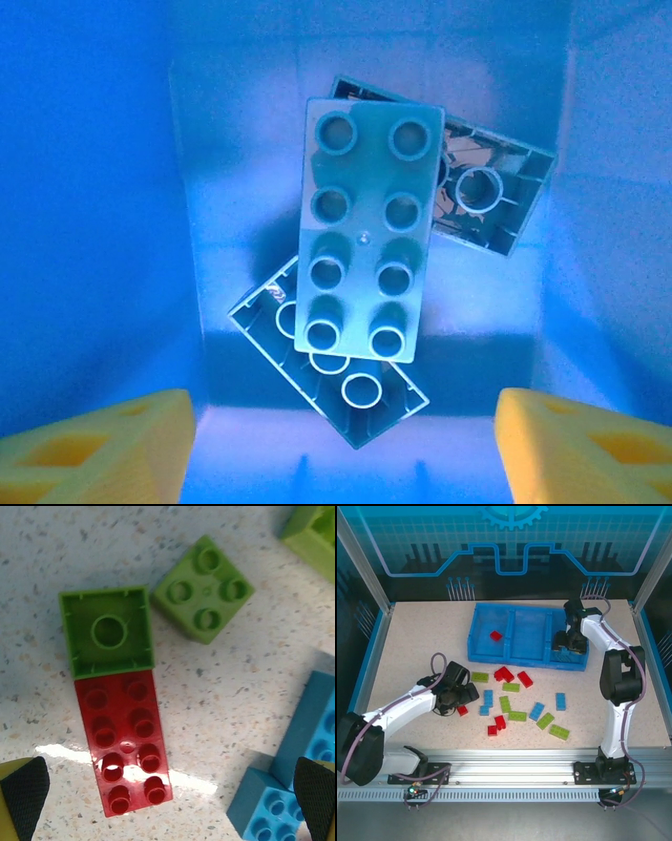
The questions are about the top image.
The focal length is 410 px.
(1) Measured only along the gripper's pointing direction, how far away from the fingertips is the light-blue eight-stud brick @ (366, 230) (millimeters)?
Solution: 25
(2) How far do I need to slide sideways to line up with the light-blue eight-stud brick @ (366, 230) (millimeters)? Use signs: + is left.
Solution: -6
